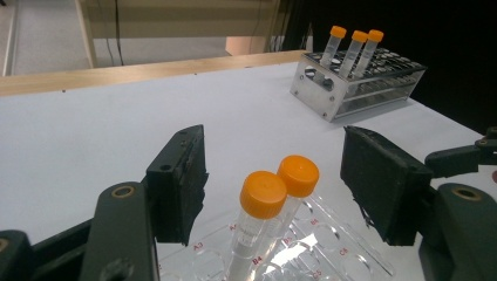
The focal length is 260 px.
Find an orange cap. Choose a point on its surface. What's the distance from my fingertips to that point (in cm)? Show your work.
Where the fingertips would meet: pixel (270, 144), depth ~ 11.2 cm
Orange cap: pixel (297, 171), depth ~ 12.9 cm
Ahead = object depth - fingertip depth = 12.9 - 11.2 = 1.7 cm
Right of the fingertips ~ 1.5 cm
Down from the fingertips ~ 1.4 cm
Straight-line distance = sqrt(ahead**2 + right**2 + down**2) = sqrt(1.7**2 + 1.5**2 + 1.4**2) = 2.7 cm
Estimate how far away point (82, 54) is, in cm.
188.3
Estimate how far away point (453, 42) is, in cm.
89.9
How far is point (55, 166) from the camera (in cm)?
25.3
